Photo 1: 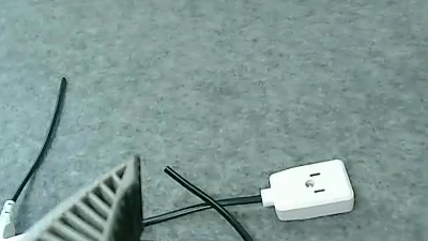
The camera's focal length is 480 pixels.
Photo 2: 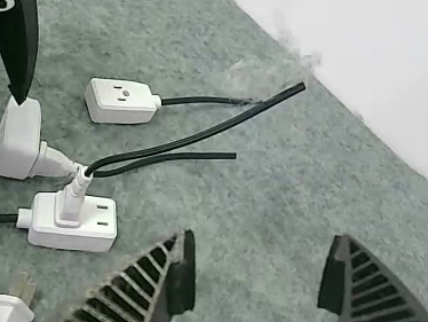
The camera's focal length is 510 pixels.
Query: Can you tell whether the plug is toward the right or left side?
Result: Left.
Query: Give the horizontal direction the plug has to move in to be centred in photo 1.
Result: Left.
